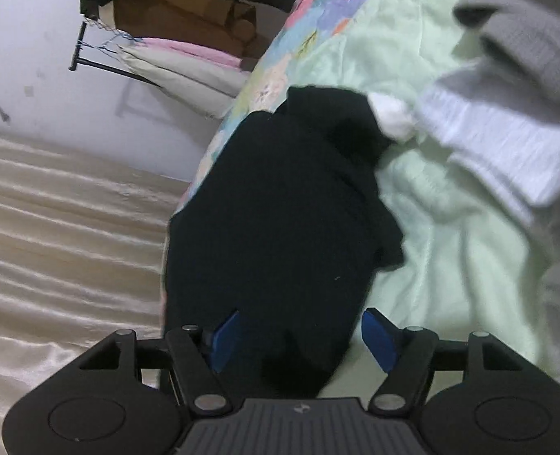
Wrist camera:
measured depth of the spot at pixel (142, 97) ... 111.5 cm.
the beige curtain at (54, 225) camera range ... 97.6 cm.
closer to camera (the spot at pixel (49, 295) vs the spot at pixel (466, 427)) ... The spot at pixel (466, 427).
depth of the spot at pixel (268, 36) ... 76.7 cm.
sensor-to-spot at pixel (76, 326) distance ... 80.3 cm.
